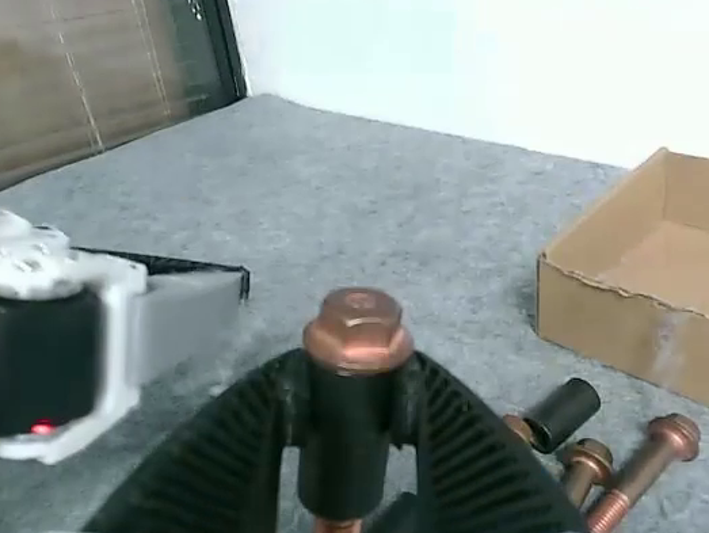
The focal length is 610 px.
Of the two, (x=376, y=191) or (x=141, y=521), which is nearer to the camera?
(x=141, y=521)

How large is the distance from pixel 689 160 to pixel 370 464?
1.096ft

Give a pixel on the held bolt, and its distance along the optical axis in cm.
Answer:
(357, 327), 11.4 cm

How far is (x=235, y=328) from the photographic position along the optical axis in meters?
0.366

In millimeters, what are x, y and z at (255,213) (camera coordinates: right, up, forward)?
(-79, 42, 491)

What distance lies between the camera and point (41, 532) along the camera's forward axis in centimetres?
26.6

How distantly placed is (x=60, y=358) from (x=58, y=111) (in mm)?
603

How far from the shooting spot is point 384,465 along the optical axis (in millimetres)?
126

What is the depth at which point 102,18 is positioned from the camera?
2.141 feet

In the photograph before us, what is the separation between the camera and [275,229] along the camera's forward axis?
1.522 ft

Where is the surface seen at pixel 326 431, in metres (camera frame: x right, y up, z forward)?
(-0.005, -0.032, 0.120)

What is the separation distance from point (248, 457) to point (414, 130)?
1.762 feet

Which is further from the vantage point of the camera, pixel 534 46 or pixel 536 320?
pixel 534 46

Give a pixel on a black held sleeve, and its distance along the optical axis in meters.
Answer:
(347, 444), 0.119 meters

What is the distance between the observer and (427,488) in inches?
3.56

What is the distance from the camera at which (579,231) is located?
1.038 feet

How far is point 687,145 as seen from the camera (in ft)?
1.437

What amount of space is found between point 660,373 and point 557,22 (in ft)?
0.995

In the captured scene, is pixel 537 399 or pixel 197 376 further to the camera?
pixel 197 376
